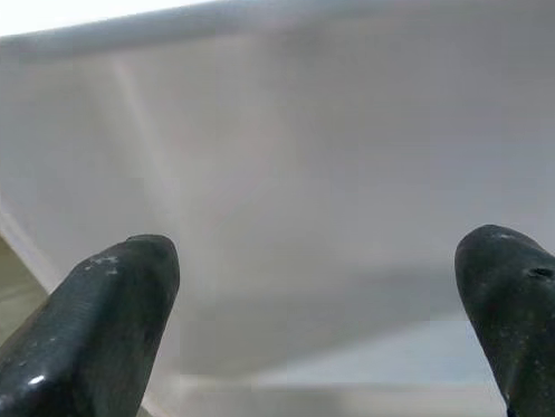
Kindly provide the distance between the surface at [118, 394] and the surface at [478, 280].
around 7 cm
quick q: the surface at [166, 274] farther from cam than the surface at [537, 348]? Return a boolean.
true
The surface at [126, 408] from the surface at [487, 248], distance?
around 7 cm
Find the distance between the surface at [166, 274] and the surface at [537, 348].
around 7 cm
